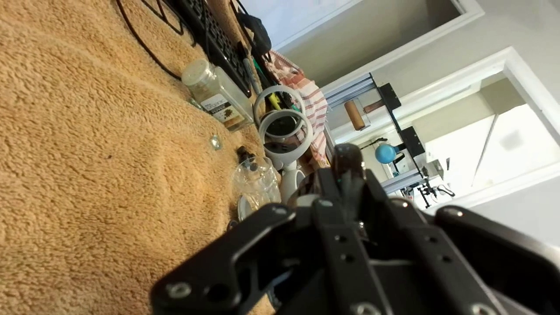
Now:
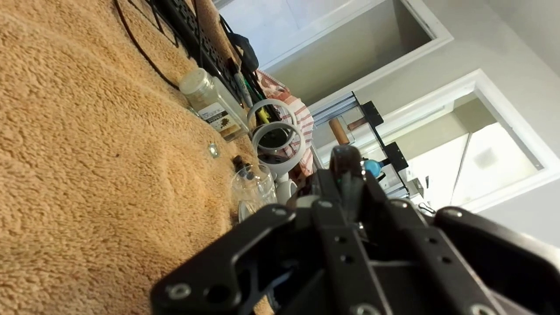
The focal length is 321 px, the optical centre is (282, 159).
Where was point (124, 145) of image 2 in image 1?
[118, 145]
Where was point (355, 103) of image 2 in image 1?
[372, 85]
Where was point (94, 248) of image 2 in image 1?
[78, 256]
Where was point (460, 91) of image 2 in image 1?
[488, 70]
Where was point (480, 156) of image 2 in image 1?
[506, 138]
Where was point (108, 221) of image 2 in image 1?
[96, 226]
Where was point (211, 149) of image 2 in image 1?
[213, 142]
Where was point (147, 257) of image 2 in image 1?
[135, 260]
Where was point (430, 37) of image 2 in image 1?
[459, 12]
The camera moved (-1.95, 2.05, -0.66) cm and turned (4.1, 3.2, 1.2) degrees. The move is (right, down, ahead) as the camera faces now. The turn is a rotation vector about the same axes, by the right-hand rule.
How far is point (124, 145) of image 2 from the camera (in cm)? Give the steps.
Match in image 1: (118, 145)
Lens distortion: small
With the camera's turn undone = (118, 145) rotated by (-4.1, -3.2, -1.2) degrees = (95, 172)
Parallax in x = 95 - 124 = -29 px
Pixels from centre = 95 - 282 = -187 px
Depth = (focal length × move right - pixels from centre × move ahead) / parallax = (321 × (-1.95) - (-187) × (-0.66)) / (-29) = (-625.95 - 123.42) / (-29) = -749.37 / (-29) = 25.8 cm
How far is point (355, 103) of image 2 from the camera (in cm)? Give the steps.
Match in image 1: (372, 85)
Lens distortion: small
With the camera's turn undone = (372, 85) rotated by (-4.1, -3.2, -1.2) degrees = (351, 108)
Parallax in y = 108 - 103 = 5 px, too small to triangulate
Depth by eye ≈ 129.0 cm
